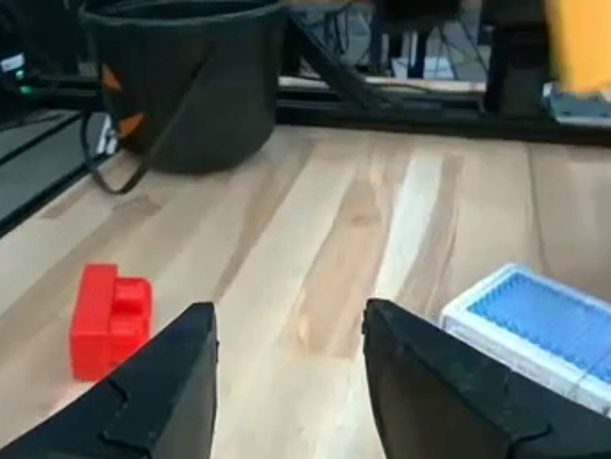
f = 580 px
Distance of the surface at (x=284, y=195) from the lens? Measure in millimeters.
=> 466 millimeters.
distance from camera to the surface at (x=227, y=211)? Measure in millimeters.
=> 443 millimeters.
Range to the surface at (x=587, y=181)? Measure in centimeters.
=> 48.3 centimeters.
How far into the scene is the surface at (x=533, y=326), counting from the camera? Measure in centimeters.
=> 29.8 centimeters.
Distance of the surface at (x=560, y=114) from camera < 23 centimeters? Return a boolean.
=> False
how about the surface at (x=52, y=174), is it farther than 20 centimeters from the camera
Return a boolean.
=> True
